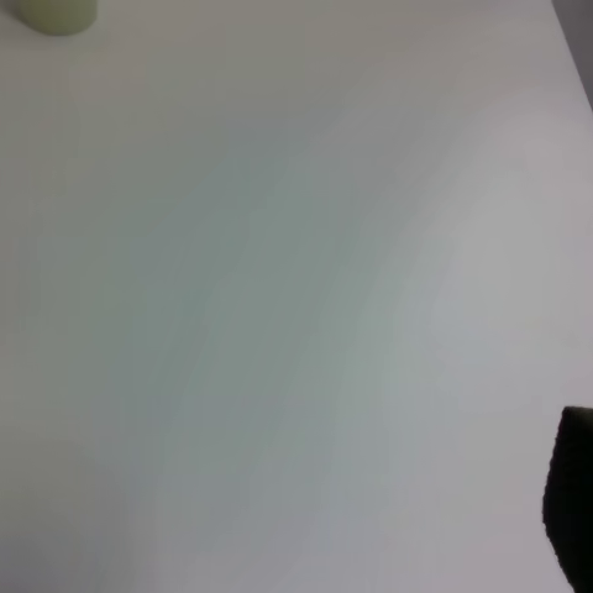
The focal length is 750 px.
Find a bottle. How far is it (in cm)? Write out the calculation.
Location: (43, 19)
Edges: (22, 17), (95, 17)
Apparent size = 95 - 22 = 73 px
Actual size: about 4.9 cm
Distance from the camera = focal length * actual size / apparent size = 750 * 4.9 / 73 = 50.3 cm
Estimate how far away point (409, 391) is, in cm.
38.0
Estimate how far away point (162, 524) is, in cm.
32.3
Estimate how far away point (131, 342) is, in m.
0.377
